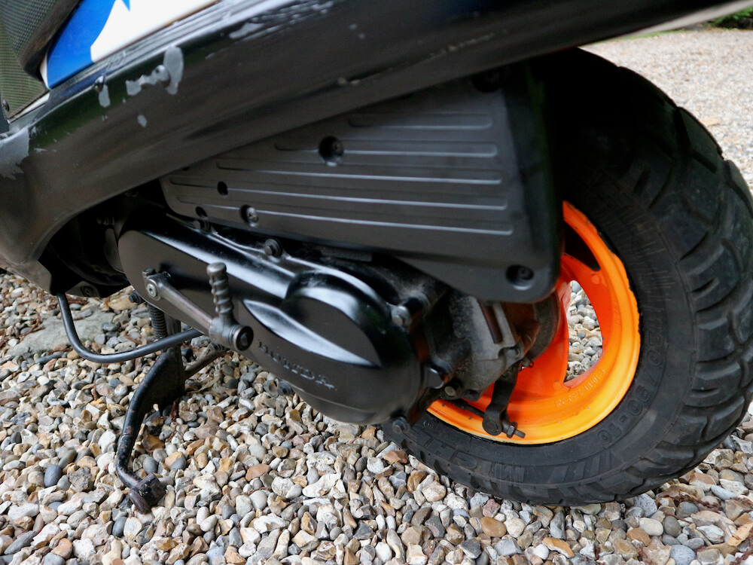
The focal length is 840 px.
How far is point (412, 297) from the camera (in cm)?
75.4
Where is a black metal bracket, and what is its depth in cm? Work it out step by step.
Position in the image: (501, 406)
Endpoints: (498, 435), (515, 363)
Size in pixels = √((515 − 498)² + (435 − 363)²) = 74 px
True size ≈ 7.8 cm
Depth = focal length × true size / size in pixels = 840 × 7.8 / 74 = 88.5 cm
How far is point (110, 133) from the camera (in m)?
0.769
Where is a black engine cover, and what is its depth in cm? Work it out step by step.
Position in the image: (405, 186)
Endpoints: (164, 177), (553, 192)
Size in pixels = √((553 − 164)² + (192 − 177)²) = 389 px
True size ≈ 32.4 cm
Depth = focal length × true size / size in pixels = 840 × 32.4 / 389 = 70.0 cm
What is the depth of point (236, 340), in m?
0.788
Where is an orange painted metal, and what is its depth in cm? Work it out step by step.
Position in the image: (548, 372)
Endpoints: (521, 442), (623, 266)
Size in pixels = √((623 − 521)² + (442 − 266)²) = 203 px
True size ≈ 21.3 cm
Depth = focal length × true size / size in pixels = 840 × 21.3 / 203 = 88.1 cm
